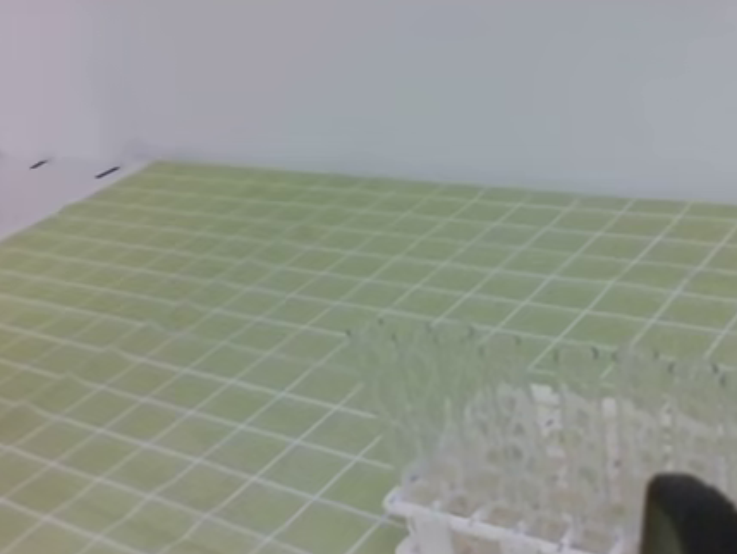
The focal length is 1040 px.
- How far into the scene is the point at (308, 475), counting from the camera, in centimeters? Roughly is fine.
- 58 centimeters
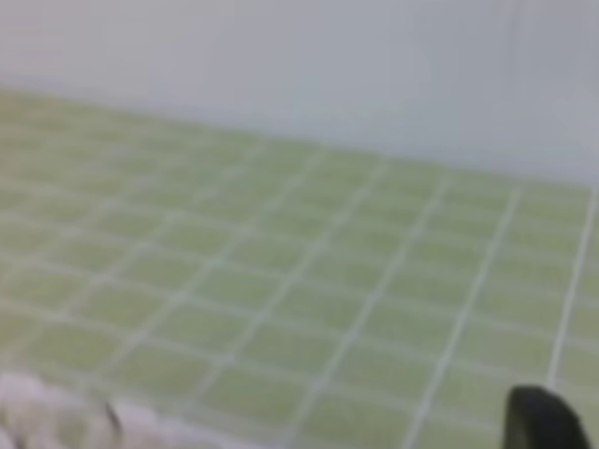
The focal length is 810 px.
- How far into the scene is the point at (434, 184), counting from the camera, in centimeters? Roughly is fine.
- 56 centimeters
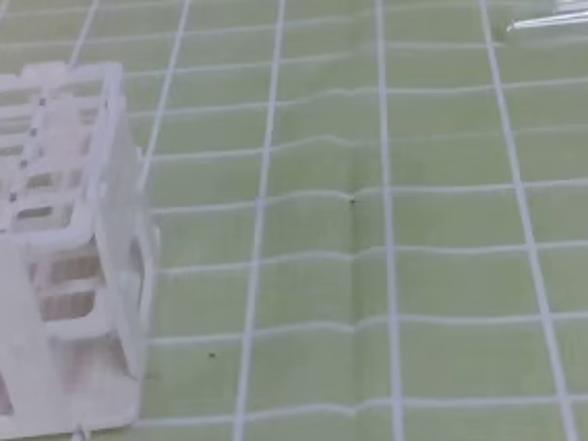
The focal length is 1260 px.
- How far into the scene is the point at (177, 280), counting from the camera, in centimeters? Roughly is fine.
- 43 centimeters
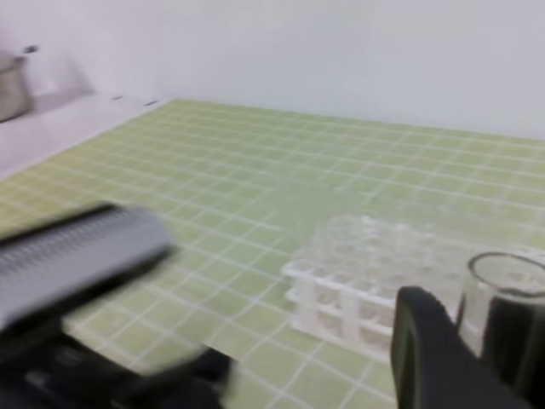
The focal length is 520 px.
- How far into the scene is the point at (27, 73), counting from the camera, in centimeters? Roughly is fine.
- 158 centimeters
